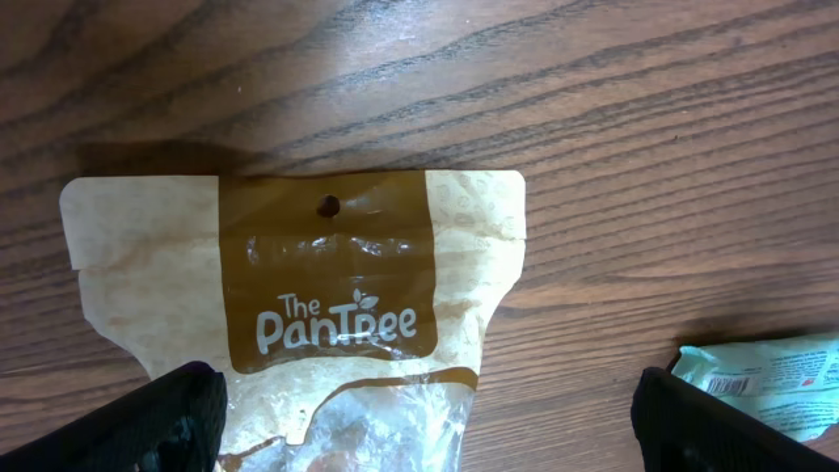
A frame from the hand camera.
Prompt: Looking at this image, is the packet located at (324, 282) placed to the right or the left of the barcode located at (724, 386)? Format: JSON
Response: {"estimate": "left"}

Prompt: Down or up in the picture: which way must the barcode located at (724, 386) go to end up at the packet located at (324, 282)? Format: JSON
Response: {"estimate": "up"}

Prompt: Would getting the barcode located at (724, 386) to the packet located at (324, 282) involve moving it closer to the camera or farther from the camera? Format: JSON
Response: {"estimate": "closer"}

